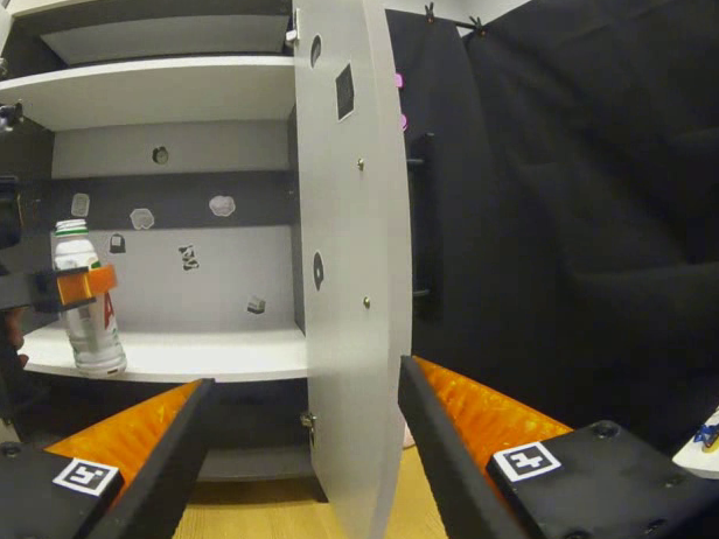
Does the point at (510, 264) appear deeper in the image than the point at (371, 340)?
Yes.
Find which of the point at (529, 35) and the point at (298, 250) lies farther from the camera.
point at (529, 35)
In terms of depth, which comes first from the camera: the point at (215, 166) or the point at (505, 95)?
point at (215, 166)
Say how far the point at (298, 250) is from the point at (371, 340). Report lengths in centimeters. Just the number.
40.3
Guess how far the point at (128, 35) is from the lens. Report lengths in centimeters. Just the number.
44.4
